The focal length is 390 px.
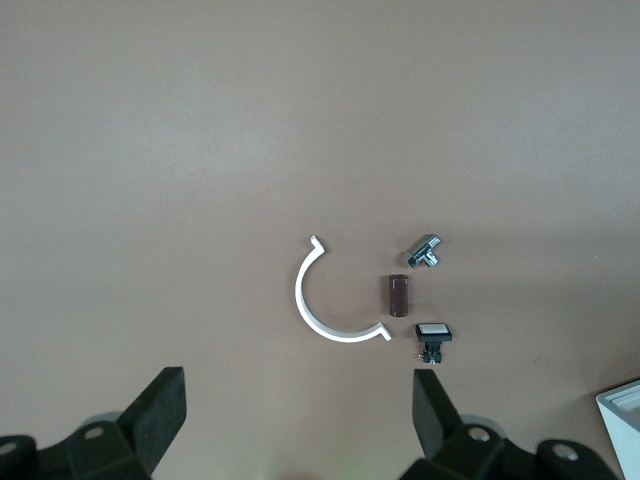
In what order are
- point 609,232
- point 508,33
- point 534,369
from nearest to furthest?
point 508,33 → point 609,232 → point 534,369

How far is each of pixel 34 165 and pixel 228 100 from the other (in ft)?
1.082

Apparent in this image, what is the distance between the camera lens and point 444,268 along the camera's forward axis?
0.605m

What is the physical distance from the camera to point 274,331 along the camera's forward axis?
2.080 ft

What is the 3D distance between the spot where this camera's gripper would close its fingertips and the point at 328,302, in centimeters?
45.9

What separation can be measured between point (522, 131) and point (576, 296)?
0.889ft

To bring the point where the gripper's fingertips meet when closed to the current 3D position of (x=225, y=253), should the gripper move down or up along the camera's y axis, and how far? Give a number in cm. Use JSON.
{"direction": "up", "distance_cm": 4.8}

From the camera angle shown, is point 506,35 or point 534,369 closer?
point 506,35

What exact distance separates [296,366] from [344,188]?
0.990 feet

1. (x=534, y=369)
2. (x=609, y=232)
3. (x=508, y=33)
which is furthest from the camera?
(x=534, y=369)

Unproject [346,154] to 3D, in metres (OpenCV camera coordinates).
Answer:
(0.035, -0.135, 0.585)

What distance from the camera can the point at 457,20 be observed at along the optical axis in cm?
54.9

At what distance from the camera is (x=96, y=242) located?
625mm

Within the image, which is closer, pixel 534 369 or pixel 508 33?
pixel 508 33

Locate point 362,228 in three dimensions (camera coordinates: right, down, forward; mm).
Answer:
(61, -24, 601)

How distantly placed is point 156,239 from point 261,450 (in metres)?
0.402

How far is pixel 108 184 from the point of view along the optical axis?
23.96 inches

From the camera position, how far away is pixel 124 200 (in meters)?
0.612

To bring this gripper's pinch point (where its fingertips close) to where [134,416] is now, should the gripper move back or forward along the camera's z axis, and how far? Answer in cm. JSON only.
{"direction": "back", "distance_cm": 4.9}

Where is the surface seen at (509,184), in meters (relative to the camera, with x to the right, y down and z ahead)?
(0.280, -0.090, 0.581)

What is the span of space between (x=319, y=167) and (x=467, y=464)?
0.527 metres

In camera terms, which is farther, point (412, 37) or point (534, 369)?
point (534, 369)

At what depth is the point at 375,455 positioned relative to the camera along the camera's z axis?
66.1cm

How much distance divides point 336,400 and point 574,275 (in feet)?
1.406

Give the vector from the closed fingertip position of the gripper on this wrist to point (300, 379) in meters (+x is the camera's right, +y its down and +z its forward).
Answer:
(-0.028, 0.163, 0.481)

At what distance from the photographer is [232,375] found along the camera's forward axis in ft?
2.132

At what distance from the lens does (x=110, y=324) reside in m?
0.646
